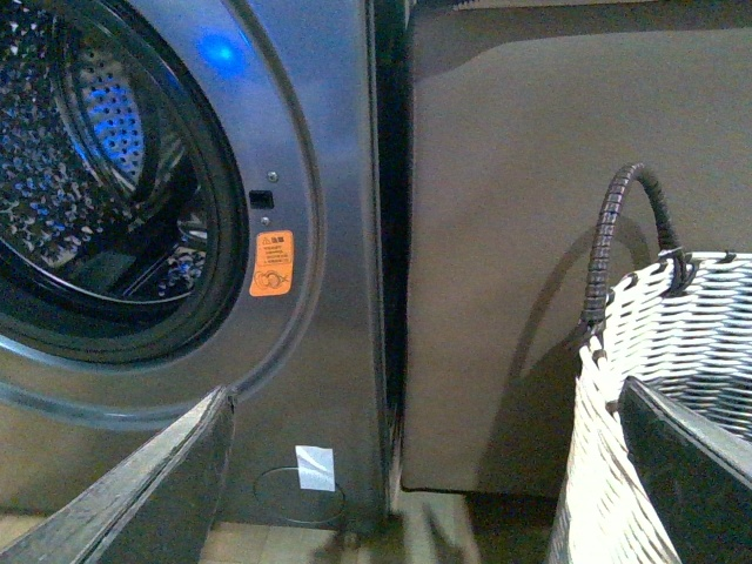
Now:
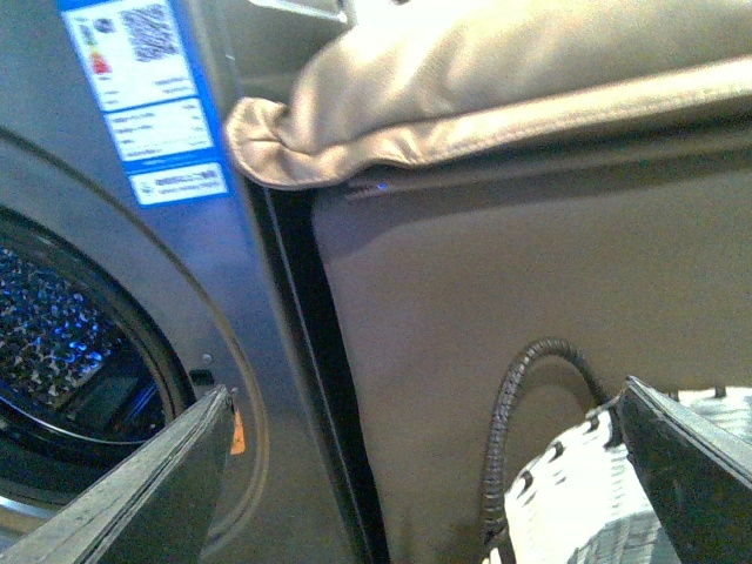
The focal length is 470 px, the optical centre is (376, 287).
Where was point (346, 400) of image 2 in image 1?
[396, 251]
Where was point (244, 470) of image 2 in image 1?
[280, 317]
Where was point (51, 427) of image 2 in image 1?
[53, 278]
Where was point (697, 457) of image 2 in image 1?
on the gripper
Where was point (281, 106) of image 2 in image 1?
out of view
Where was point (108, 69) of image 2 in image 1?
out of view
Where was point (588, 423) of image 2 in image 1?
[653, 264]
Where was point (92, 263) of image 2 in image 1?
[164, 50]
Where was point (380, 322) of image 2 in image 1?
[457, 156]
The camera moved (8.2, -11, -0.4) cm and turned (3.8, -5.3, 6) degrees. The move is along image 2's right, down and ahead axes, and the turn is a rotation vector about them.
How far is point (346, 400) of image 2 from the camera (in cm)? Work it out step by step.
Same point in image 1: (396, 251)
Lens distortion: small
Without the rotation = (396, 251) rotated by (-3.8, 5.3, -6) degrees = (437, 278)
Parallax in y = 278 - 400 = -122 px
Pixels from centre = 278 - 287 = -9 px
Depth = (focal length · move down - pixels from centre · move ahead) / parallax = (470 · (-11) - (-9) · (-0.4)) / (-122) = (-5170 - 3.6) / (-122) = -5173.6 / (-122) = 42.4 cm
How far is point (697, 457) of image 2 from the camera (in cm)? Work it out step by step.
Same point in image 1: it moves with the camera, so can't triangulate
Depth ≈ 7.7 cm
